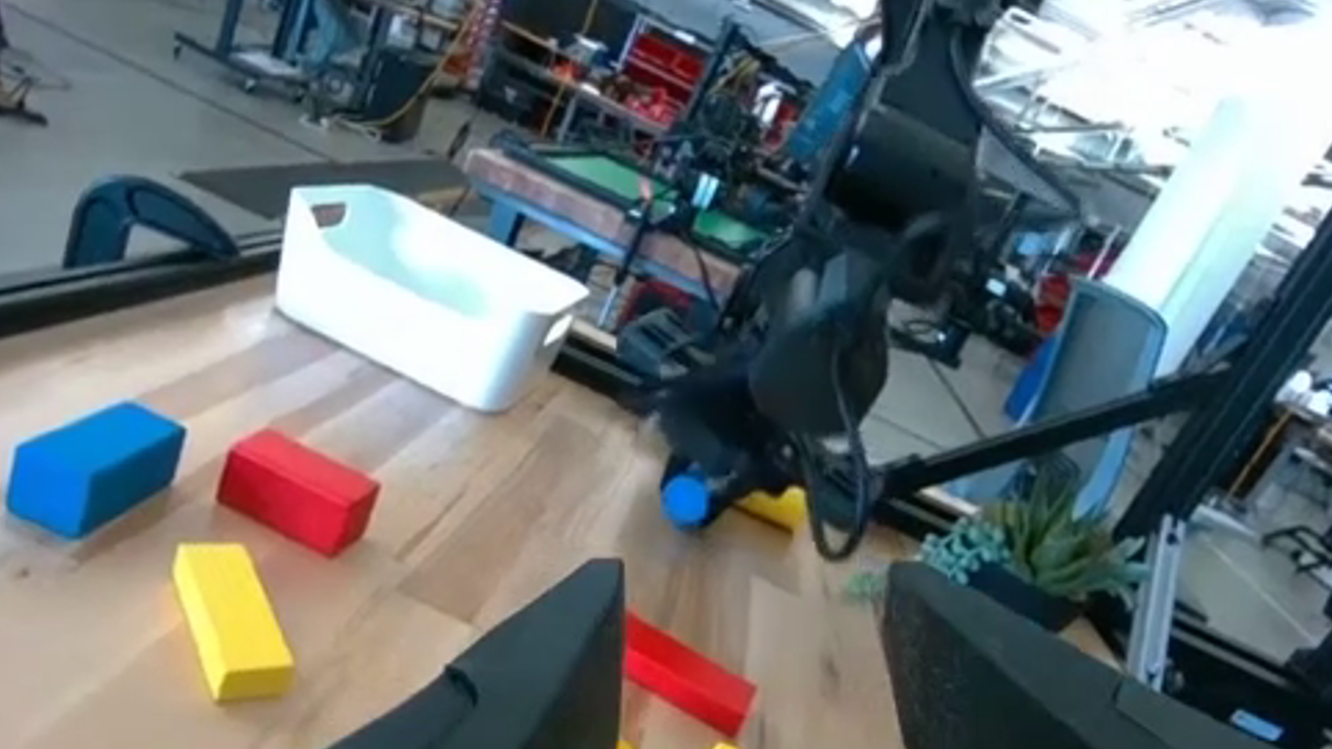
1. Width of the red block at pixel [291, 487] please.
A) 3.8 centimeters B) 1.6 centimeters C) 2.5 centimeters
A)
2. how far away is the red block at pixel [291, 487] from the yellow bar at pixel [244, 650]
A) 5.0 centimeters B) 10.0 centimeters
B)
3. Judging by the image, how wide do you think the blue cube at pixel [95, 465] is?
A) 1.2 centimeters B) 4.0 centimeters C) 2.2 centimeters D) 0.6 centimeters
B)
4. How much length does the red block at pixel [291, 487] have?
A) 6.7 centimeters B) 11.9 centimeters
A)
